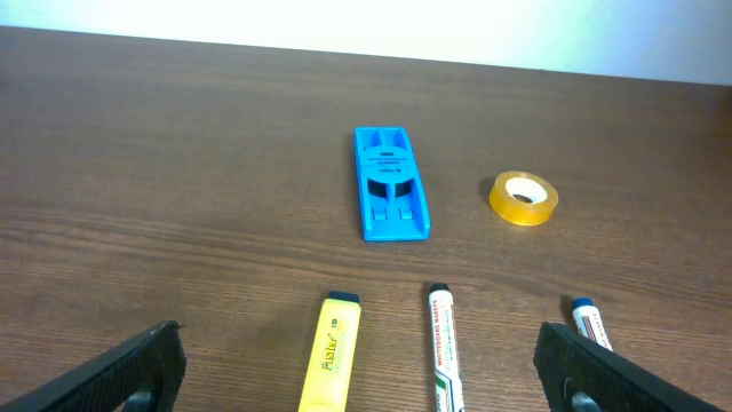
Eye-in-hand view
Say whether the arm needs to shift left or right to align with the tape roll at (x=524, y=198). right
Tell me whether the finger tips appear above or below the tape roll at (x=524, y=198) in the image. below
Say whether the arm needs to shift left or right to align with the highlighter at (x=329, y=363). left
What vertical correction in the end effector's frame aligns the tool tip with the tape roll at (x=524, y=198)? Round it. 6 centimetres down
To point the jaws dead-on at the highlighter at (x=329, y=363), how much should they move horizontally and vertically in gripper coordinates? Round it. 2 centimetres left; 10 centimetres down
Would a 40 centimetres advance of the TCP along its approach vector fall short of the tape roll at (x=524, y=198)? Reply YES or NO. NO
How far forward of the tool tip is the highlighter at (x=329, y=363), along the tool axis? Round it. about 9 centimetres
